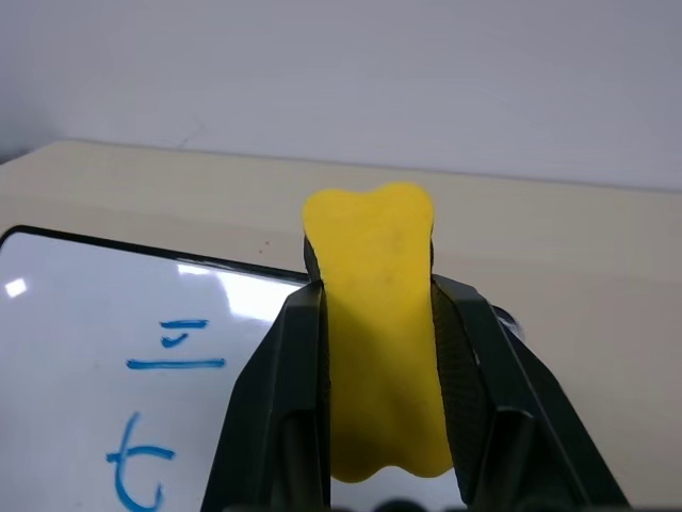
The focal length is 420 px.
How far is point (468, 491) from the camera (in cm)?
7.1
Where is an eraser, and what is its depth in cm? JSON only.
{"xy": [378, 321], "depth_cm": 9.2}
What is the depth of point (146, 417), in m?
0.19
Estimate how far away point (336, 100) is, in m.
0.45
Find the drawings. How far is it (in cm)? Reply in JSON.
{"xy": [130, 452], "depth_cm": 18.6}
